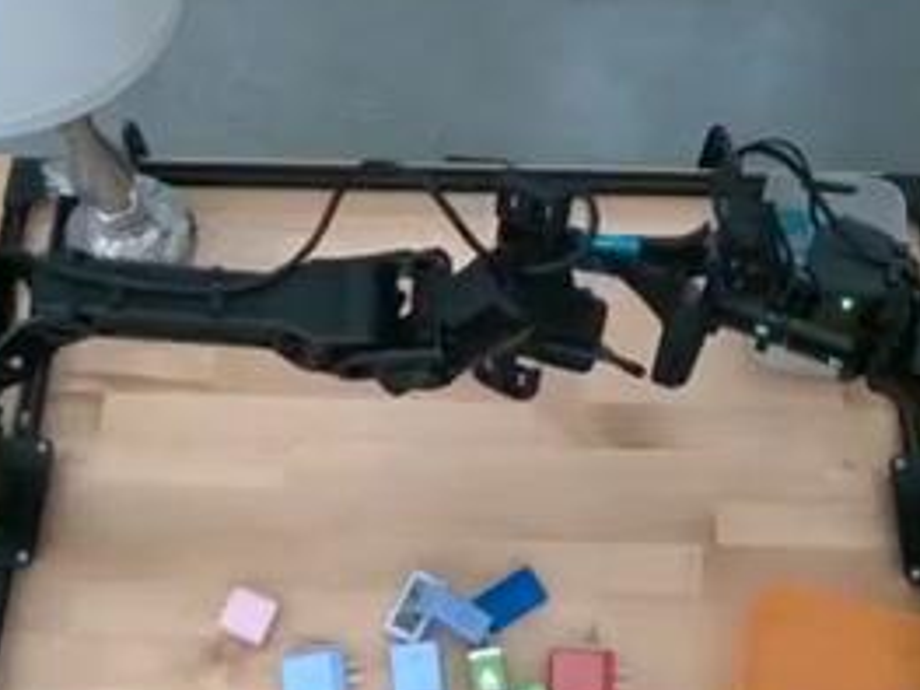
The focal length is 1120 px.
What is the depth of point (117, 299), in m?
0.68
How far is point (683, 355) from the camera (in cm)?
81.1
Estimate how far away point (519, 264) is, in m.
0.71
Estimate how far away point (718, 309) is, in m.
0.85
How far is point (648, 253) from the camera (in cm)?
89.8
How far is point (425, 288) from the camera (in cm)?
73.1
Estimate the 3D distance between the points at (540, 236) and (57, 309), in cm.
33.0
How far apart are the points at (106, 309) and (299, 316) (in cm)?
11.7
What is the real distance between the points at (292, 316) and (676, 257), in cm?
34.0
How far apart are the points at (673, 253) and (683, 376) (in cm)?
11.3
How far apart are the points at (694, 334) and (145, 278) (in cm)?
38.7
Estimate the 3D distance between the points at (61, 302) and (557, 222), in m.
0.34
